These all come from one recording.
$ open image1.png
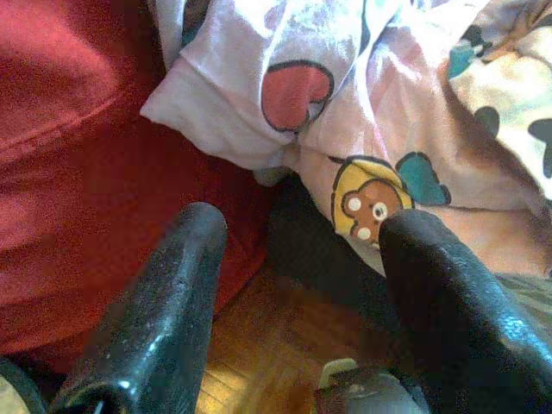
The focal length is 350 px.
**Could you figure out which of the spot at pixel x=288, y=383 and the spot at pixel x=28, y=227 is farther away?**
spot at pixel x=288, y=383

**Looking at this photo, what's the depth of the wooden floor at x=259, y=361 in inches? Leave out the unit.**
21.9

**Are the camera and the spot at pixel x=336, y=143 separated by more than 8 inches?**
yes

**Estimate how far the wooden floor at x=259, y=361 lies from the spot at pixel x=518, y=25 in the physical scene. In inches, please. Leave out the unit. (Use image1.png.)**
20.9

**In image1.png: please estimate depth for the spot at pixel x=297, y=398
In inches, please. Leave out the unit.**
21.0

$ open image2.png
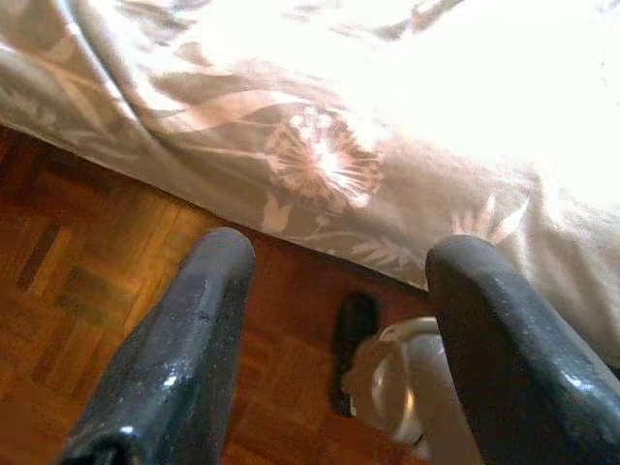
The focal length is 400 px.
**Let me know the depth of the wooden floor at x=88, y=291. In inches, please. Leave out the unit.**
28.3

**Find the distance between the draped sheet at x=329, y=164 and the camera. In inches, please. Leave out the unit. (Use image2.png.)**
11.0

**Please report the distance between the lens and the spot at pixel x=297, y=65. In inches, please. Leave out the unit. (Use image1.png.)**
9.5

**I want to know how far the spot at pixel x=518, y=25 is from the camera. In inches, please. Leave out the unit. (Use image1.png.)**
9.0

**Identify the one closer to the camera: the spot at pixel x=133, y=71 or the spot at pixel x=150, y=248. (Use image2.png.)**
spot at pixel x=133, y=71

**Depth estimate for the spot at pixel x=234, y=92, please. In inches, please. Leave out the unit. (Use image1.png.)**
9.4

